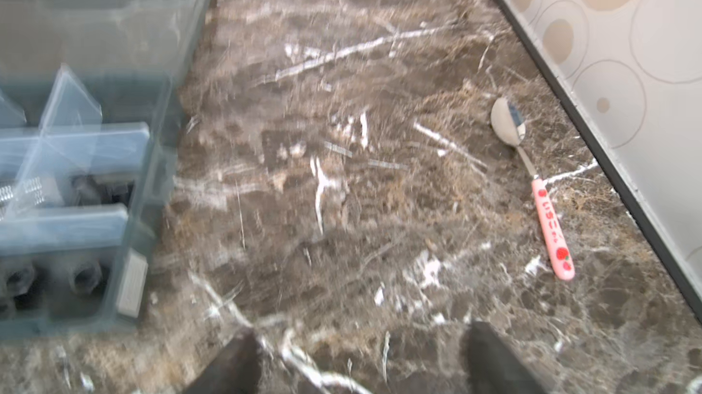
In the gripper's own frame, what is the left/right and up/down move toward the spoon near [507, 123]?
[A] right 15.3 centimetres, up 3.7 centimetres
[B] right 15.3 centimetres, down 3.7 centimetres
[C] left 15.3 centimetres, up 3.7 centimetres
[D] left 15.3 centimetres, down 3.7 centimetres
B
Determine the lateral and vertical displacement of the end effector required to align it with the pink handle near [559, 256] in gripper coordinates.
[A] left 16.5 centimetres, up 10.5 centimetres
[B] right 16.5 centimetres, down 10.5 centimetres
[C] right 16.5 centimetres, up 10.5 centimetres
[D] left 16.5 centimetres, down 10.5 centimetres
B
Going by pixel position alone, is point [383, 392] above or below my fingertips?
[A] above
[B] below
B
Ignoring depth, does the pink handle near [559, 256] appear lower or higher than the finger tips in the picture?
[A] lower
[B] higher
B
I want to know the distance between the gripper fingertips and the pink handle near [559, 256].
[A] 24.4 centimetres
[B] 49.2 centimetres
A
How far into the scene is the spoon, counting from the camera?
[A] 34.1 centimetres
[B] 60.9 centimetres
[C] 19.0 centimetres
A
